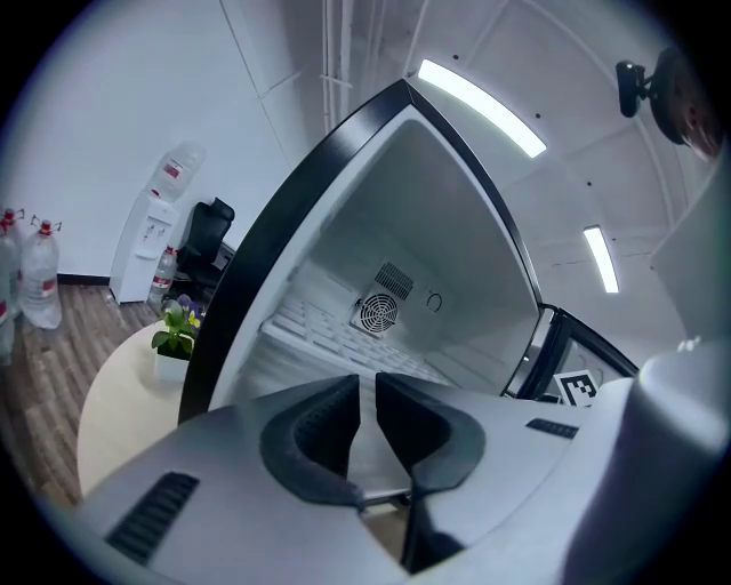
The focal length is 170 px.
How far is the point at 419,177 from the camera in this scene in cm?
15.5

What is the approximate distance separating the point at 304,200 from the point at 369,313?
0.269 metres

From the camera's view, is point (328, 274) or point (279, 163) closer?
point (328, 274)

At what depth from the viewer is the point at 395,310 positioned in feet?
1.179

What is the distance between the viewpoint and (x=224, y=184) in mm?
1405

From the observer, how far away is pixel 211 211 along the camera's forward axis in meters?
1.371

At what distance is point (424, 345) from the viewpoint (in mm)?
410

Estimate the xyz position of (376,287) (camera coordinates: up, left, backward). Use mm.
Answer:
(9, -21, -336)

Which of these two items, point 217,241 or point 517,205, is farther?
point 517,205

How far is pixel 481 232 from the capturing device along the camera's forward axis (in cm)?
17.5

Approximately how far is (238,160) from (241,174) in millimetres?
185

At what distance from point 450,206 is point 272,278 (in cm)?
18.8

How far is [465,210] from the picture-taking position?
0.530 feet

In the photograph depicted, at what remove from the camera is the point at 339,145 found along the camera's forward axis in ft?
0.279

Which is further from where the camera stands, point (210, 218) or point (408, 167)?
point (210, 218)

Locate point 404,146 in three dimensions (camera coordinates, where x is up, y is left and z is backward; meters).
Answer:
(0.131, -0.035, -0.127)

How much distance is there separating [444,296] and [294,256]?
39.5cm

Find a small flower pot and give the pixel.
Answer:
[175,344]
